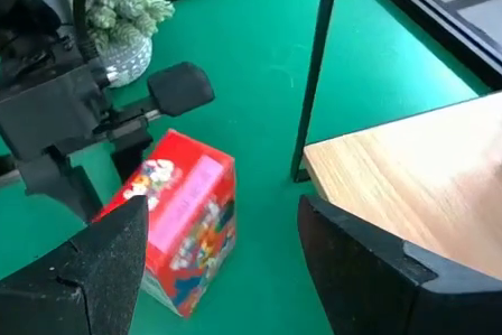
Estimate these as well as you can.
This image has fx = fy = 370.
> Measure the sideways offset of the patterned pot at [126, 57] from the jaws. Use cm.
8.2 to the left
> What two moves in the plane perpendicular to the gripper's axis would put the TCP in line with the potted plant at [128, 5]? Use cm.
7.0 to the left and 6.5 up
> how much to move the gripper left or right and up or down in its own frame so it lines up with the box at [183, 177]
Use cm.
1.8 to the left and 2.0 down
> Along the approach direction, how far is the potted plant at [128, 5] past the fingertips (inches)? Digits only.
9.5
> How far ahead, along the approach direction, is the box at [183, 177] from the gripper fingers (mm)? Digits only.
73
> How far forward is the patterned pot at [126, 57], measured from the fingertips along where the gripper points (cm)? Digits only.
27.4
